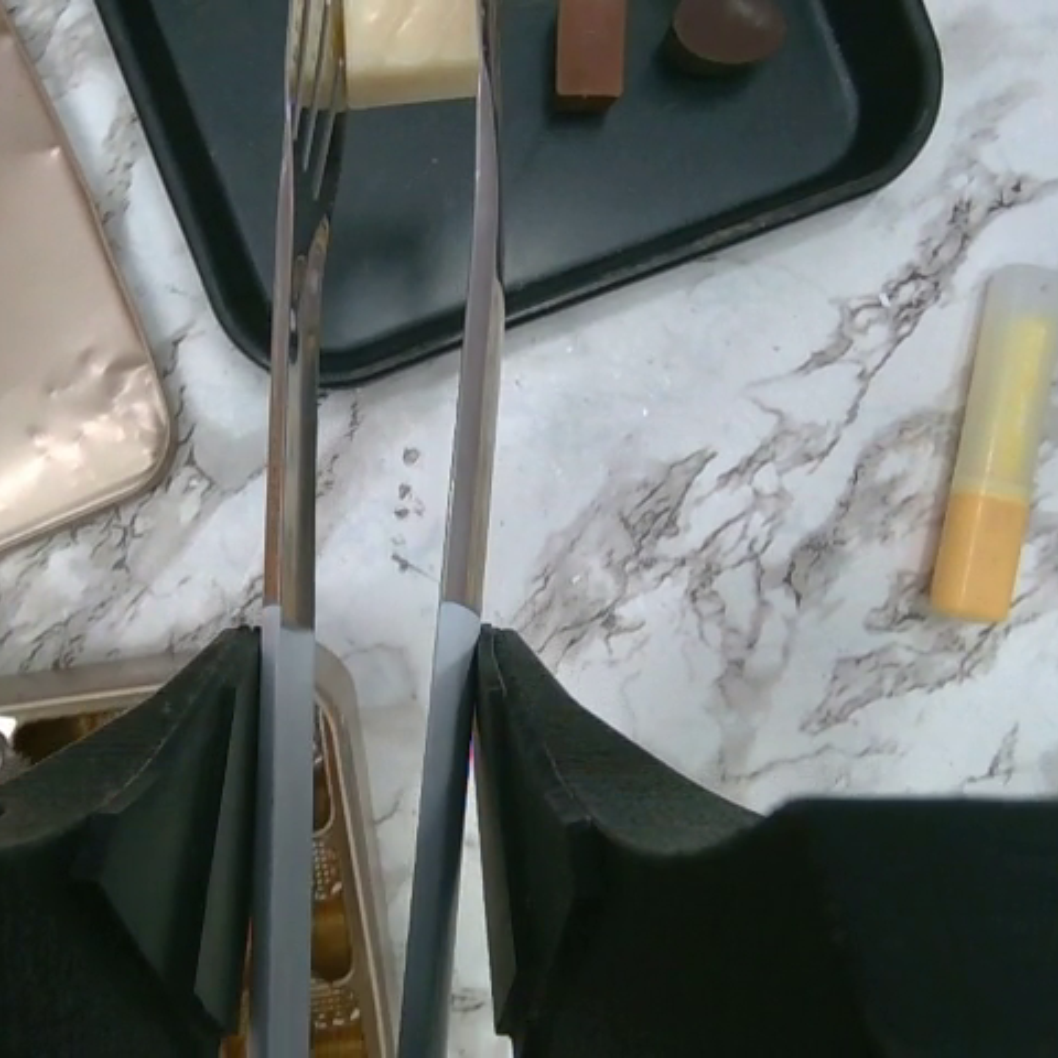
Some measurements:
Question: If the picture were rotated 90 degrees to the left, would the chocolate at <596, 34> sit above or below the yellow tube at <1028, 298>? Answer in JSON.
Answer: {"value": "below"}

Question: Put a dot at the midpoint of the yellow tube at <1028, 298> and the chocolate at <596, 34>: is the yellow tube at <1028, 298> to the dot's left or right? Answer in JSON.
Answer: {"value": "right"}

